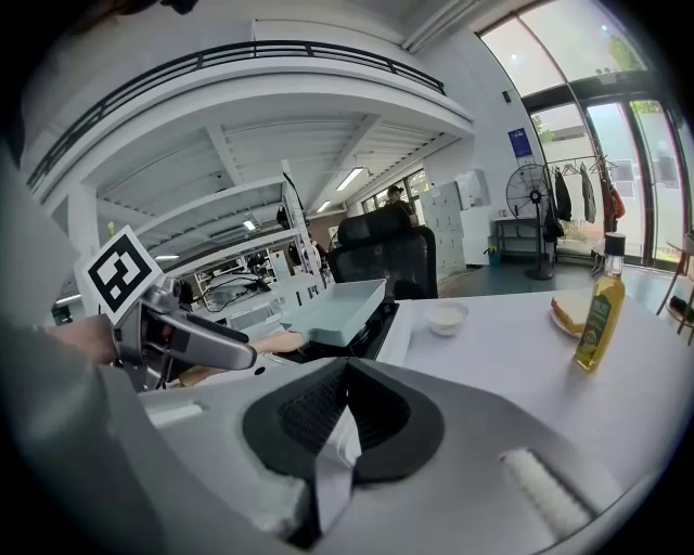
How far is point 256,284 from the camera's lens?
130.0cm

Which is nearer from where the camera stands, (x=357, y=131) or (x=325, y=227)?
(x=357, y=131)

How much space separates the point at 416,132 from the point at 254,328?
403.7 centimetres

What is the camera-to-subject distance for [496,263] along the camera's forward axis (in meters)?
2.201

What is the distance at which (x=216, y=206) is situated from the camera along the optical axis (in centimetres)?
104.5

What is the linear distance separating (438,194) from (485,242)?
1297mm

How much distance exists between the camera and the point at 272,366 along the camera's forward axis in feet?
0.844

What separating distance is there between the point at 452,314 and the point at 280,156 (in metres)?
3.115

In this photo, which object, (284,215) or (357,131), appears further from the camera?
(357,131)

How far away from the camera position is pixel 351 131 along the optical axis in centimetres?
205.6

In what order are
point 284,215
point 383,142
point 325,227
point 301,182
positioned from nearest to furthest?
point 284,215 < point 383,142 < point 301,182 < point 325,227

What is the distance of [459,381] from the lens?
0.684 feet

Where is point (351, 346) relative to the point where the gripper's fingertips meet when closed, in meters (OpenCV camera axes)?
(0.013, 0.061, 0.157)

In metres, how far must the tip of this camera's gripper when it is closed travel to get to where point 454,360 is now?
0.266

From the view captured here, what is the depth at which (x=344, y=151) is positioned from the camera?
252.8 cm

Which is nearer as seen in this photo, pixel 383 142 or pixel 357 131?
pixel 357 131

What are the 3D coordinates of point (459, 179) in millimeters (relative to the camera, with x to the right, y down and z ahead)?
(2037, -1821, 2406)

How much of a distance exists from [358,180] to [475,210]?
302.5 centimetres

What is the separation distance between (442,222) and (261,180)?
127.21 inches

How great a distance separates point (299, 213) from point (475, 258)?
3020 millimetres

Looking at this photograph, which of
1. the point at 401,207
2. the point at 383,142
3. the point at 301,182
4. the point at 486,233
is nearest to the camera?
the point at 401,207

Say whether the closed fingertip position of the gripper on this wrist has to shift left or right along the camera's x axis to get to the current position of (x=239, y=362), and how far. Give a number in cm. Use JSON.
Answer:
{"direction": "left", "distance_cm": 9.5}

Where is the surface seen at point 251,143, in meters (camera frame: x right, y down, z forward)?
(-1.300, -1.809, 1.638)

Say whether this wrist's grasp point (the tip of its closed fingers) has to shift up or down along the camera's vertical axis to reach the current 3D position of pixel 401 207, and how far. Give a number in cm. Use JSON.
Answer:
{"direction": "up", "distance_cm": 37.8}

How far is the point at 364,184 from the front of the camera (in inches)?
178.63

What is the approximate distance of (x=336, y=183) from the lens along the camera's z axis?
12.722 feet

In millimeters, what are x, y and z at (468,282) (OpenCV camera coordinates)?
(1858, 60, 2196)
